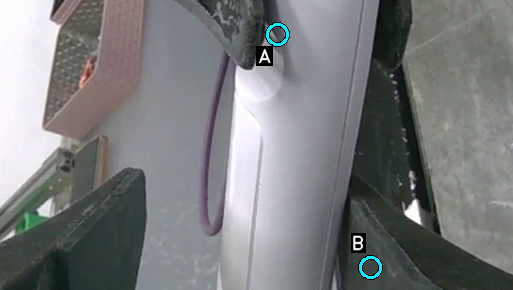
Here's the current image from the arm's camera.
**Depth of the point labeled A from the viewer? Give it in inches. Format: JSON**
{"result_in": 4.3}

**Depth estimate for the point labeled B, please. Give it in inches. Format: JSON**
{"result_in": 3.4}

